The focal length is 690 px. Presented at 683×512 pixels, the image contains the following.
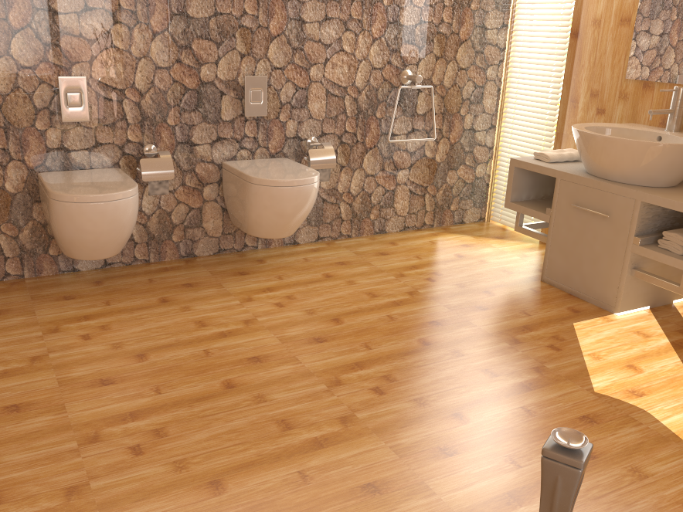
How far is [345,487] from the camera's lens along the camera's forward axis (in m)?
1.87

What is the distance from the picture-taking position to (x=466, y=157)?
4283mm

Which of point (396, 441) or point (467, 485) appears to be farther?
point (396, 441)

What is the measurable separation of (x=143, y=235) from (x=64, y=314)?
684 mm

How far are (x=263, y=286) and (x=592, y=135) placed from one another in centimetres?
165

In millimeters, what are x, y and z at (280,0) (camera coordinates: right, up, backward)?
(-305, 1265, -3405)

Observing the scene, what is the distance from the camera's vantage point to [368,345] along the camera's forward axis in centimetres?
271

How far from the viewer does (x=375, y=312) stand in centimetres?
303

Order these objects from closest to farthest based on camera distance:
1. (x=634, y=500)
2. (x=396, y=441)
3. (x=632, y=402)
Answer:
1. (x=634, y=500)
2. (x=396, y=441)
3. (x=632, y=402)

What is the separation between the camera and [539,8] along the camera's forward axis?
3.96m

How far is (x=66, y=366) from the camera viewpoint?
7.99 ft

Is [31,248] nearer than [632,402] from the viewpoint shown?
No

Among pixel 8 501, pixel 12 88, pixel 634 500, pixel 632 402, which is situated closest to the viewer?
pixel 8 501

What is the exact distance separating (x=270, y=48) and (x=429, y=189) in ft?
4.40

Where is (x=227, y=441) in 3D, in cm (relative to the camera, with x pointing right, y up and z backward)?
(-34, -56, -205)

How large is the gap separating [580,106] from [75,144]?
263cm

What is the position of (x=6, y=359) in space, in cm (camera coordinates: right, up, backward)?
(-122, -38, -246)

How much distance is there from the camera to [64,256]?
3.26 metres

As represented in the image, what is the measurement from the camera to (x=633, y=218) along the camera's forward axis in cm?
299

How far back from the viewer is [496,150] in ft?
14.4

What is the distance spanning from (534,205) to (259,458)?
7.28 feet

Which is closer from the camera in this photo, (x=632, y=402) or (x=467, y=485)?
(x=467, y=485)

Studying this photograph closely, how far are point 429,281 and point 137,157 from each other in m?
1.55
